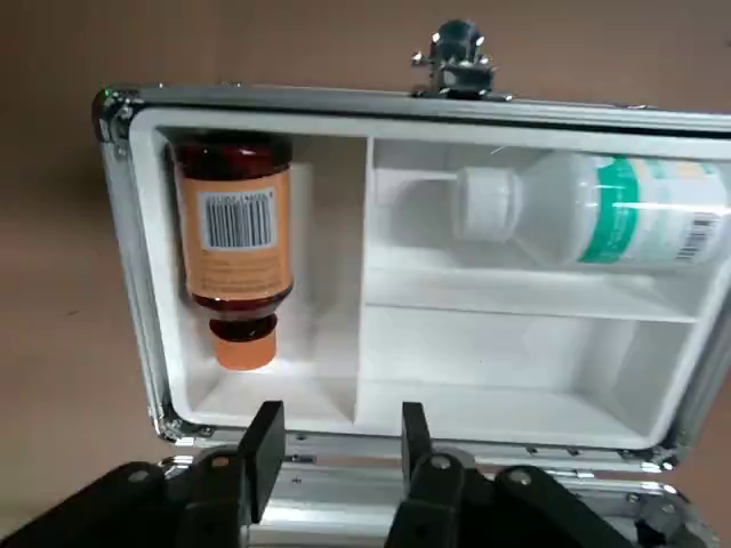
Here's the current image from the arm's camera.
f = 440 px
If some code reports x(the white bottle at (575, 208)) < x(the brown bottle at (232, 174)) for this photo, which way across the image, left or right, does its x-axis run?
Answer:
left
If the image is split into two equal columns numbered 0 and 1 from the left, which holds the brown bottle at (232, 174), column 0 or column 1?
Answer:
column 0
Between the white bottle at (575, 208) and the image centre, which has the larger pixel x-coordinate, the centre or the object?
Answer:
the object
